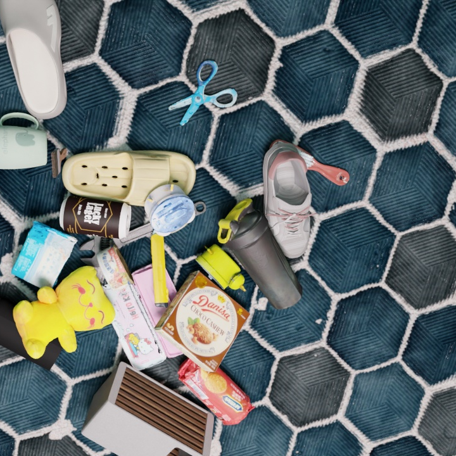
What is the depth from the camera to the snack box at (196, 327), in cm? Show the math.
Edge pixels: (173, 298), (230, 346)
Physical span parallel to the image plane ≈ 14.8 cm
Apparent span = sqrt((230 - 173)^2 + (346 - 298)^2) = 75 px
Focal length ≈ 580 px
Distance = focal length * physical span / apparent span = 580 * 14.8 / 75 = 114.5 cm
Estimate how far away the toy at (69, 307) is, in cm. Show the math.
Edge pixels: (21, 340), (106, 296)
Physical span parallel to the image plane ≈ 18.6 cm
Apparent span = sqrt((106 - 21)^2 + (340 - 296)^2) = 96 px
Distance = focal length * physical span / apparent span = 580 * 18.6 / 96 = 112.4 cm
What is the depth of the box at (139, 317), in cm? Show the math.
Edge pixels: (108, 251), (149, 367)
Physical span parallel to the image plane ≈ 25.3 cm
Apparent span = sqrt((149 - 108)^2 + (367 - 251)^2) = 123 px
Distance = focal length * physical span / apparent span = 580 * 25.3 / 123 = 119.3 cm
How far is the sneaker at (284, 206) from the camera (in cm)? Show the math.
Edge pixels: (285, 141), (290, 259)
Physical span parallel to the image plane ≈ 22.4 cm
Apparent span = sqrt((290 - 285)^2 + (259 - 141)^2) = 118 px
Distance = focal length * physical span / apparent span = 580 * 22.4 / 118 = 110.1 cm
